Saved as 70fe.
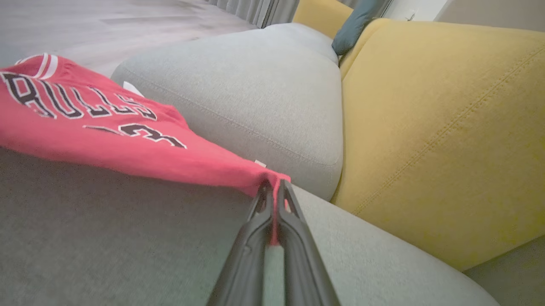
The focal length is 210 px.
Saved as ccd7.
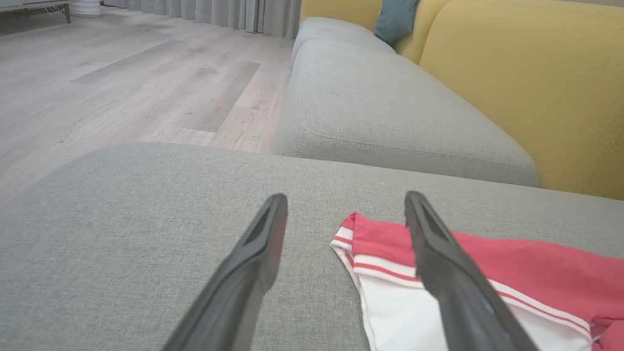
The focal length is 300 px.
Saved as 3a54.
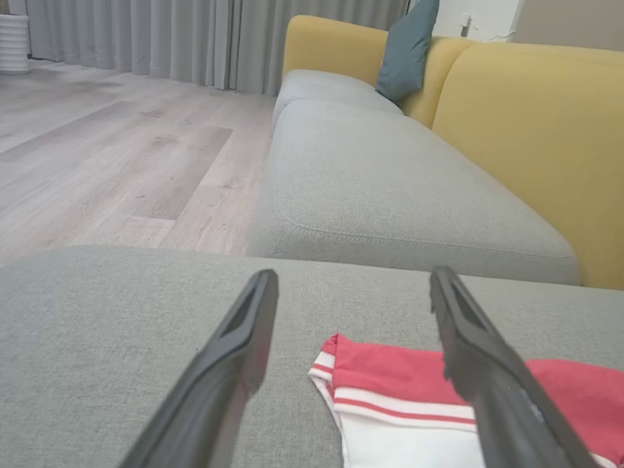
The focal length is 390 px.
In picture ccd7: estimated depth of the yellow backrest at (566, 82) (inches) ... 23.9
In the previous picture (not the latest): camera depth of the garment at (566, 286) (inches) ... 8.0
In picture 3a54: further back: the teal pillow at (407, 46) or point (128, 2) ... point (128, 2)
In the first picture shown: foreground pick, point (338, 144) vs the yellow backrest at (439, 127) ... yellow backrest at (439, 127)
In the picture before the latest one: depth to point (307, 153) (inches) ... 21.9
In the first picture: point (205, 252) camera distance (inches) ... 6.8
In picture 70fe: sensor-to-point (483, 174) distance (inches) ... 11.5
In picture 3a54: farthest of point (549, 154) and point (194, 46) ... point (194, 46)
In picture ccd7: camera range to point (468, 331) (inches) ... 2.4
